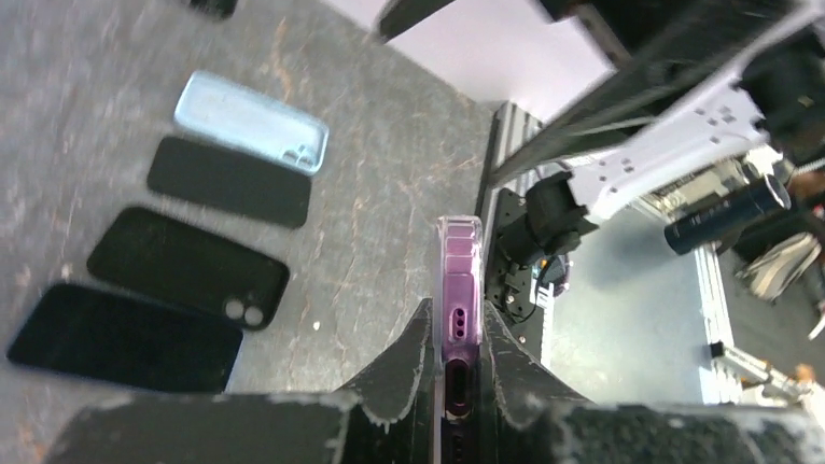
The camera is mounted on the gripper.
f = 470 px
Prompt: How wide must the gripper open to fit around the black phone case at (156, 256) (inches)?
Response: It measures about 2.9 in.

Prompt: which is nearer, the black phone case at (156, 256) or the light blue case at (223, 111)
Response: The nearer one is the black phone case.

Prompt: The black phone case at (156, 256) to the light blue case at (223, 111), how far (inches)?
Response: They're about 7.3 in apart.

